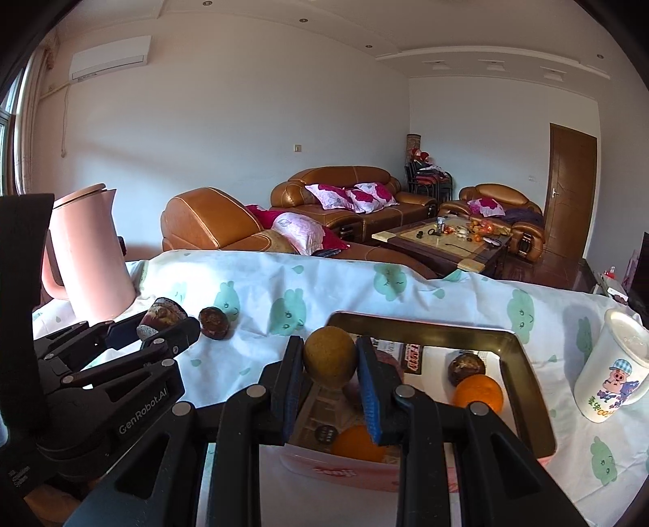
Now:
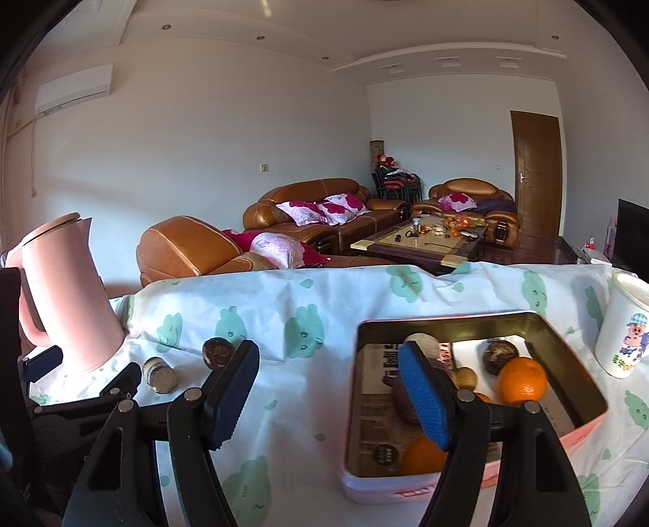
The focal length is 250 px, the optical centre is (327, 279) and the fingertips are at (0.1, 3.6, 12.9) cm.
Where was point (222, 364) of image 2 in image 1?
[212, 331]
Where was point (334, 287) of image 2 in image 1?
[322, 276]
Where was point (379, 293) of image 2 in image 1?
[362, 288]
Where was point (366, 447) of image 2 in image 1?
[311, 424]
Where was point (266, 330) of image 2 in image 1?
[256, 307]
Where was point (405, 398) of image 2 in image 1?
[356, 386]
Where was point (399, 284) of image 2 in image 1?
[382, 282]
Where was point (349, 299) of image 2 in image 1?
[333, 289]
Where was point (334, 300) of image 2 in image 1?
[319, 287]
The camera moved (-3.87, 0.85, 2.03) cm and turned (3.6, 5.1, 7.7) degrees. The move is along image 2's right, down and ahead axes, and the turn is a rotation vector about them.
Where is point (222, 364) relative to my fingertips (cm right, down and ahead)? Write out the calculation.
In image 1: (212, 331)
Lens distortion: large, but it has little effect on this depth
With the camera's turn undone = (212, 331) rotated by (-3.6, -5.1, -7.7) degrees = (191, 368)
Shift in x = 191 - 222 = -31 px
Pixels from centre = 191 - 327 = -136 px
Depth = (focal length * move right - pixels from centre * move ahead) / shift = (250 * (-3.87) - (-136) * 2.03) / (-31) = (-967.5 - (-276.08)) / (-31) = -691.42 / (-31) = 22.3 cm
Right of the camera ≈ -10.5 cm
Down from the camera ≈ 8.5 cm
From the fingertips = (right, down, depth) - fingertips = (-10.5, 8.5, 22.3) - (0.1, 3.6, 12.9) = (-10.6, 4.9, 9.4) cm
Between the fingers? no
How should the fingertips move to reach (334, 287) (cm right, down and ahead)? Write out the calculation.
In image 1: (322, 276)
Lens distortion: small
With the camera's turn undone = (322, 276) rotated by (-3.6, -5.1, -7.7) degrees = (300, 294)
Shift in x = 300 - 334 = -34 px
Pixels from centre = 300 - 327 = -27 px
Depth = (focal length * move right - pixels from centre * move ahead) / shift = (250 * (-3.87) - (-27) * 2.03) / (-34) = (-967.5 - (-54.81)) / (-34) = -912.69 / (-34) = 26.8 cm
Right of the camera = (x - centre x) * depth / focal length = (334 - 327) * 26.8 / 250 = 0.8 cm
Down from the camera = (y - centre y) * depth / focal length = (287 - 279) * 26.8 / 250 = 0.9 cm
From the fingertips = (right, down, depth) - fingertips = (0.8, 0.9, 26.8) - (0.1, 3.6, 12.9) = (0.7, -2.7, 13.9) cm
Between the fingers? no
